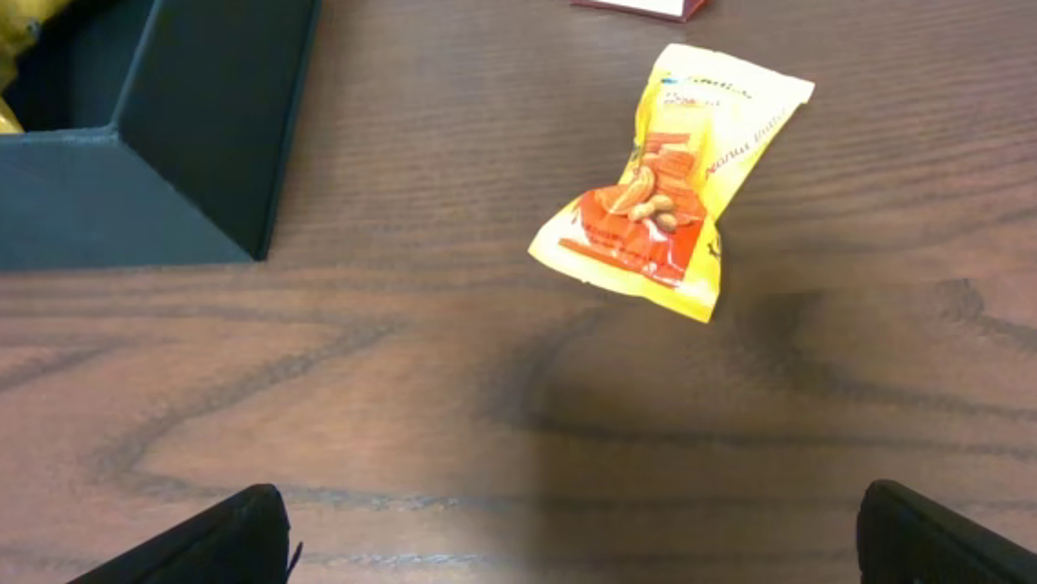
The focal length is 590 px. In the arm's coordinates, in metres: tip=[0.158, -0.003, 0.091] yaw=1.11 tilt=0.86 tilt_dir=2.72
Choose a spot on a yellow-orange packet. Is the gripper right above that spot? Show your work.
Yellow-orange packet: at (632, 235)
Where the gripper would land: (580, 554)
Offset right in the picture ~ 0.018 m
Offset up in the picture ~ 0.097 m
Picture right, in the arm's axes = (cos(yaw), sin(yaw)) = (cos(1.11), sin(1.11)) = (0.445, 0.896)
Picture up, in the arm's axes = (-sin(yaw), cos(yaw)) = (-0.896, 0.445)
Move = offset right * picture right + offset up * picture up = 0.018 * (0.445, 0.896) + 0.097 * (-0.896, 0.445) = (-0.079, 0.059) m
Goal = tip + move = (0.158, -0.003) + (-0.079, 0.059) = (0.079, 0.056) m
Length of the move = sqrt((-0.079)**2 + 0.059**2) = 0.099 m
Lined up (within 0.02 m)? 0.099 >= 0.02, so no
